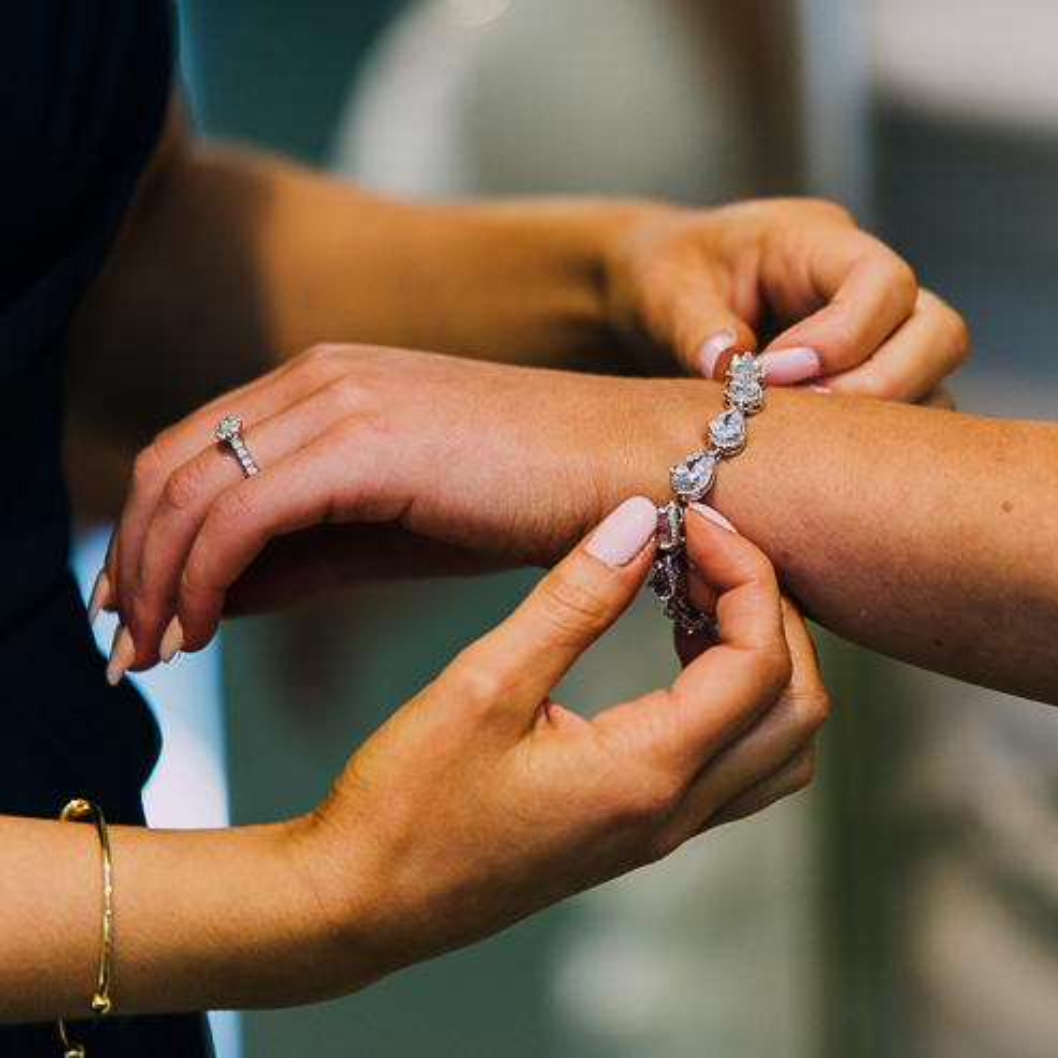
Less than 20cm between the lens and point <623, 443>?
no
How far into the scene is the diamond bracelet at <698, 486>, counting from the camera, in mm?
474mm
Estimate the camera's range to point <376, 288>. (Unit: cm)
64.9cm
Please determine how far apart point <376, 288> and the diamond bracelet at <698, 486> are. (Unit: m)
0.214m
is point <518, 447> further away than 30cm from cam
yes
